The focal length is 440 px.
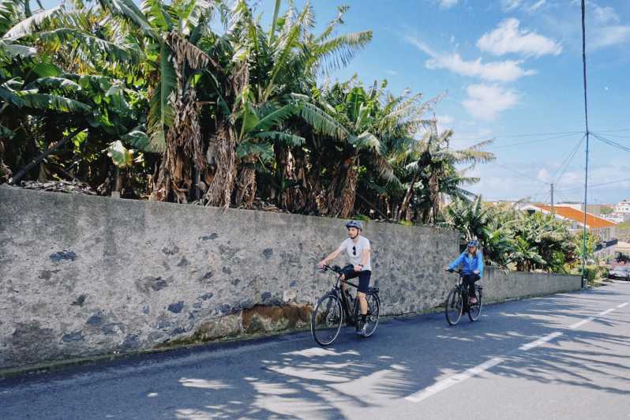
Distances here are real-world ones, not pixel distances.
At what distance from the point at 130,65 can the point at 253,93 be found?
2326 millimetres

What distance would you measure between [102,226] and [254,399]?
3.03 metres

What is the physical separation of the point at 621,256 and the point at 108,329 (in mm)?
90019

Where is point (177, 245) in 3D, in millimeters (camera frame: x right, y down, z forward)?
(-2062, 526, 6590)

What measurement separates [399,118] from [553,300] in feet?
39.9

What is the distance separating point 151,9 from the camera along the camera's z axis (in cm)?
770

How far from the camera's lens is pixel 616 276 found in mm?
48750

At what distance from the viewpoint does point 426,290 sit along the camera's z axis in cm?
1252

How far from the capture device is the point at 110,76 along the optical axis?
9.71 metres

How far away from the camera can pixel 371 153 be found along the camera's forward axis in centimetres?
1148

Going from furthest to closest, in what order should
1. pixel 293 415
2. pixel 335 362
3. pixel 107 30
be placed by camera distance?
pixel 107 30, pixel 335 362, pixel 293 415

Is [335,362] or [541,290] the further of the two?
[541,290]

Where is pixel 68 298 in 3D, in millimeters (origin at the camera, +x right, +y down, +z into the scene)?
(-3004, 1072, 5359)

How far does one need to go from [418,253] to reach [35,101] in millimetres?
9347

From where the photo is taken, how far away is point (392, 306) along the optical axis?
433 inches

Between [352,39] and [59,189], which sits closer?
[59,189]

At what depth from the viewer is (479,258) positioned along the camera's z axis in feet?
32.4

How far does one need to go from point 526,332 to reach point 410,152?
7.12 metres

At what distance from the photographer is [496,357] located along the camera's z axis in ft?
21.6

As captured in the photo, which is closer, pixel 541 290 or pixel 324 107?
pixel 324 107

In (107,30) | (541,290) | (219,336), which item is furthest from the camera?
(541,290)

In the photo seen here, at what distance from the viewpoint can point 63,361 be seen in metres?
5.24

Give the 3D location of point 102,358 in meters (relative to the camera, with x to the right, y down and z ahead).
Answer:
(-2.69, 1.87, 5.57)
